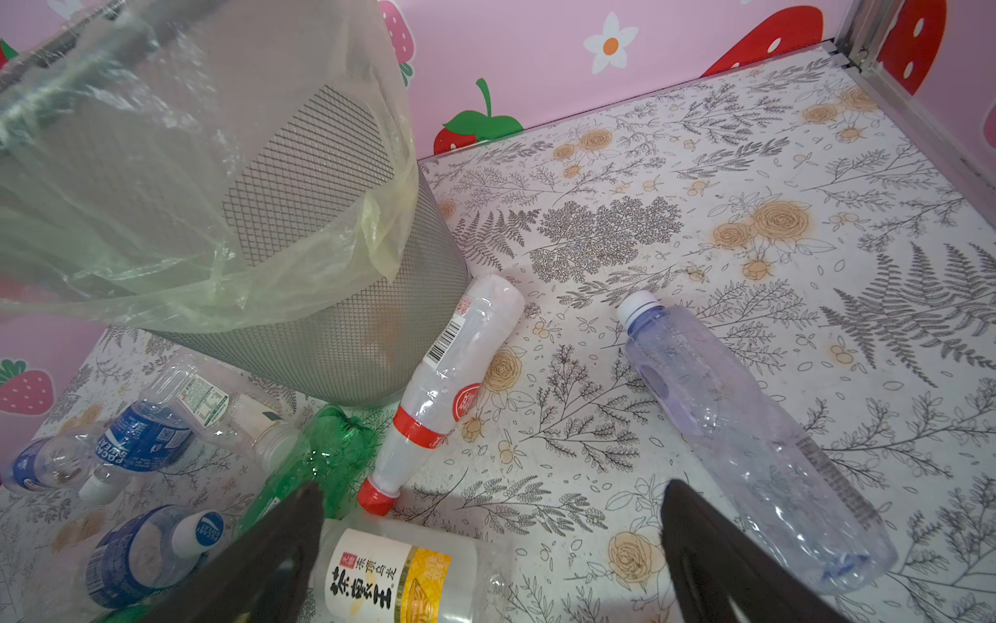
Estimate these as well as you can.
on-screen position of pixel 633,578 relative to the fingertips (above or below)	below
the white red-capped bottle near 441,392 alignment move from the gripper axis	left 4 centimeters, down 10 centimeters
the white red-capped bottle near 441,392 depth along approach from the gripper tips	16 centimeters
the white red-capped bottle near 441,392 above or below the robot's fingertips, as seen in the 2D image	above
